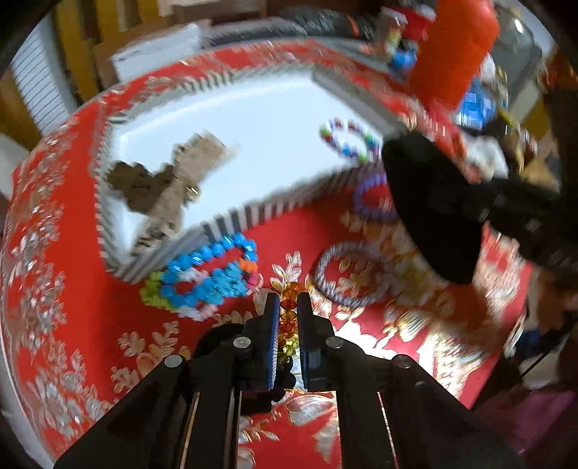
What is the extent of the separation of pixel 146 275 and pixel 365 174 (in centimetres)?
20.5

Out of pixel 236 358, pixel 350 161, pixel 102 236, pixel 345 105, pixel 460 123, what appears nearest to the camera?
pixel 236 358

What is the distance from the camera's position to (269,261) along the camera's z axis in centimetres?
16.8

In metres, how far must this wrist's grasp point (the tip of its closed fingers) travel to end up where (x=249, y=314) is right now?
0.037

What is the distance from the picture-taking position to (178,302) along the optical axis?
13.6cm

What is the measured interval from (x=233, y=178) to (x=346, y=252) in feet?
0.393

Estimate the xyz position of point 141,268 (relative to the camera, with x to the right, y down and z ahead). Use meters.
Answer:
(-0.104, 0.019, 0.131)

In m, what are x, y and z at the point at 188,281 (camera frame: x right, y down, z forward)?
(-0.074, 0.029, 0.149)

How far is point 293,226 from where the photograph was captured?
0.598ft

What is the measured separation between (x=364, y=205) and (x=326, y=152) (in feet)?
0.244

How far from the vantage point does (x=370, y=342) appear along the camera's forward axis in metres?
0.148

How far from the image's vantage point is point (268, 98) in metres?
0.261

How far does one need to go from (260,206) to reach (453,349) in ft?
0.694

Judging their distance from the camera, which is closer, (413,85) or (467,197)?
(467,197)

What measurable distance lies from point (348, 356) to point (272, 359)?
0.028 meters

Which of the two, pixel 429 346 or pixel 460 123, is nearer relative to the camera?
pixel 429 346

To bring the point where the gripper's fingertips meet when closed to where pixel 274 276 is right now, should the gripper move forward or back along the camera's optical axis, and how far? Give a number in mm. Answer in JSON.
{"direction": "forward", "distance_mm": 33}

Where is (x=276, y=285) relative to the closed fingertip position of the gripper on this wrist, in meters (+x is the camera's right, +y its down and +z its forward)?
(-0.009, -0.003, 0.031)

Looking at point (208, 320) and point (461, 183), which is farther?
point (208, 320)

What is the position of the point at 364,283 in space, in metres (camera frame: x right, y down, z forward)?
(0.059, 0.032, 0.167)

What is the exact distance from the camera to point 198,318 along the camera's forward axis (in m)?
0.143

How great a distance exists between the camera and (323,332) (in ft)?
0.288

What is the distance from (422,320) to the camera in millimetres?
157

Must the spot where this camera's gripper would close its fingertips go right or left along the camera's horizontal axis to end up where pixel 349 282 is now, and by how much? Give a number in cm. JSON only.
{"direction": "right", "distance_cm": 4.7}

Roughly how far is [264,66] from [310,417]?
1.322ft

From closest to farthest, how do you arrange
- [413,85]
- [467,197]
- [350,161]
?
[467,197] < [350,161] < [413,85]

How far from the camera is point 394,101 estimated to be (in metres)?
0.311
